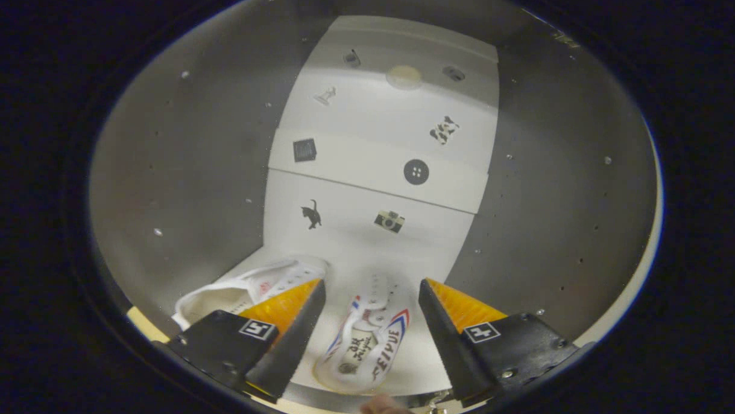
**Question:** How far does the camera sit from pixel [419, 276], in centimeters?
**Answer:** Around 30.4 centimeters.

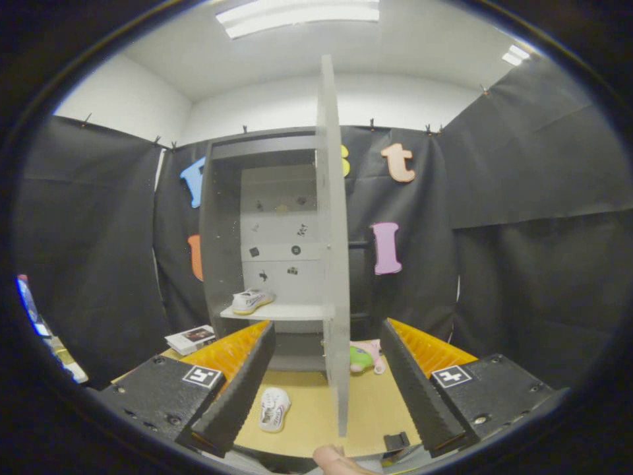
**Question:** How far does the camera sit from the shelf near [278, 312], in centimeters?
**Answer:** Around 57.1 centimeters.

